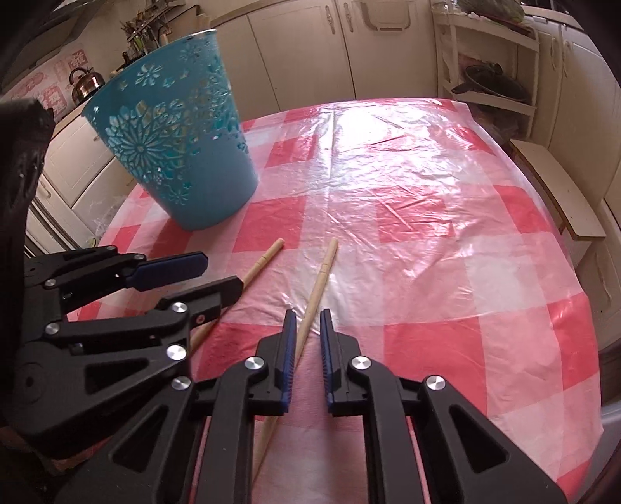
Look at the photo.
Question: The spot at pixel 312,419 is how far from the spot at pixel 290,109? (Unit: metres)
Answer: 1.201

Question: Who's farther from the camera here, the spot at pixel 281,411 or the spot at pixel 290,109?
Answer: spot at pixel 290,109

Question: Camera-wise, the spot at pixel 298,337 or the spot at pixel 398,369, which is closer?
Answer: spot at pixel 398,369

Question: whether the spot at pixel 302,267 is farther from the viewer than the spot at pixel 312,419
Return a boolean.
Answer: True

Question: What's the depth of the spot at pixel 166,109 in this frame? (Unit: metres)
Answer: 0.112

